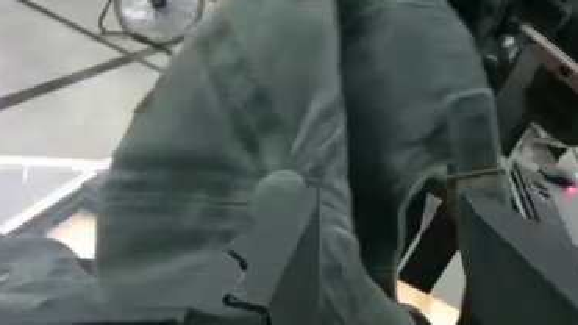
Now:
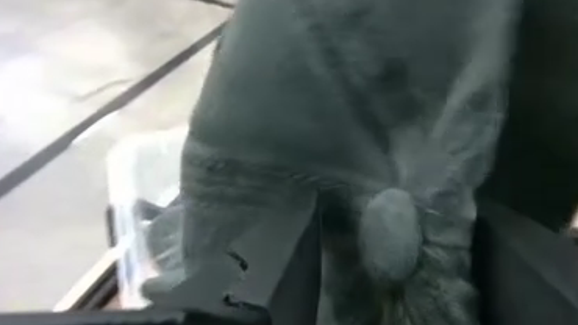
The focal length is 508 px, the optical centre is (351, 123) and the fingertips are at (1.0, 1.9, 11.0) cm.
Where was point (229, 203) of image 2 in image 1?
[141, 213]
